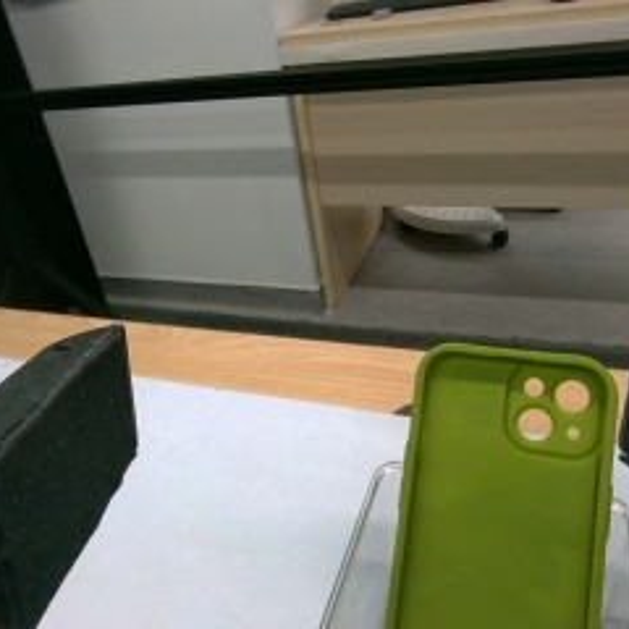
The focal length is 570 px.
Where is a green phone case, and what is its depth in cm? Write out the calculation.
Position in the image: (501, 504)
Opposite edges: (401, 483), (612, 503)
Apparent size = sqrt((612 - 401)**2 + (503 - 483)**2) = 212 px
Actual size ~ 7.8 cm
Depth = focal length * actual size / apparent size = 570 * 7.8 / 212 = 21.0 cm
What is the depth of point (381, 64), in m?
0.957
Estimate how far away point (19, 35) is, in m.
1.460
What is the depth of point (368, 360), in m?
0.458
